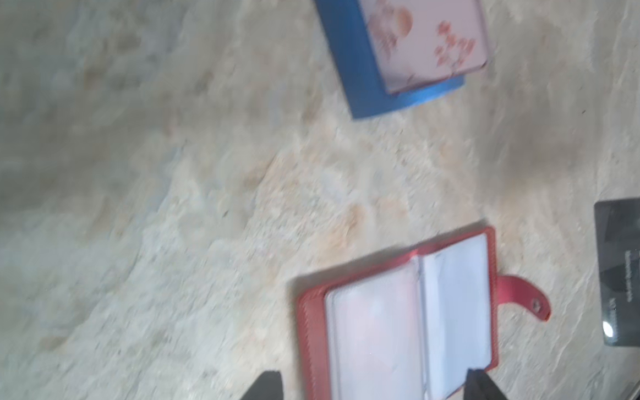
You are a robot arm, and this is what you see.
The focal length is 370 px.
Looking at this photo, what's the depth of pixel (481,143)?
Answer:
Approximately 24.8 cm.
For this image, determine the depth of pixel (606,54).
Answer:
The depth is 32.2 cm.
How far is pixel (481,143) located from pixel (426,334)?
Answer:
Somewhere around 12.7 cm.
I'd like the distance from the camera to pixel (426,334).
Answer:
Roughly 22.9 cm.
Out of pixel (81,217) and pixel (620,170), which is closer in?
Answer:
The nearer one is pixel (81,217).
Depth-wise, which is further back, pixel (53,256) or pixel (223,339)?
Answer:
pixel (223,339)
